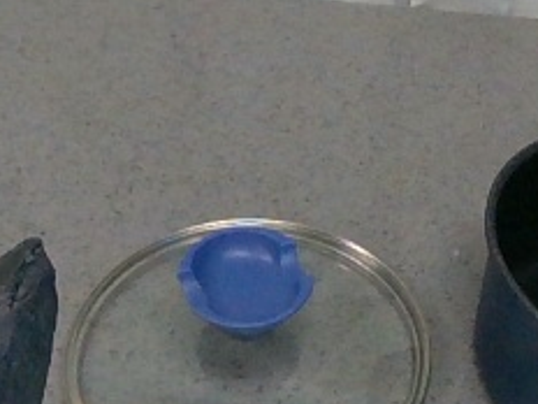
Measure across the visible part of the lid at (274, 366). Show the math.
True span ≈ 16.6 cm
Edges: (68, 366), (430, 366)
Span in pixels = 430 - 68 = 362 px
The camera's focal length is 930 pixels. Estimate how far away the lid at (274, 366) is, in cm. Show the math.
Depth = focal length * true span / span in pixels = 930 * 16.6 / 362 = 42.6 cm
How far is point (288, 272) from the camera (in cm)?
41.5
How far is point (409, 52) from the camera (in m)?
0.687
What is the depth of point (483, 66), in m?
0.675
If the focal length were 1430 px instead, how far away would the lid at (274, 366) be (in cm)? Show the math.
Depth = focal length * true span / span in pixels = 1430 * 16.6 / 362 = 65.6 cm
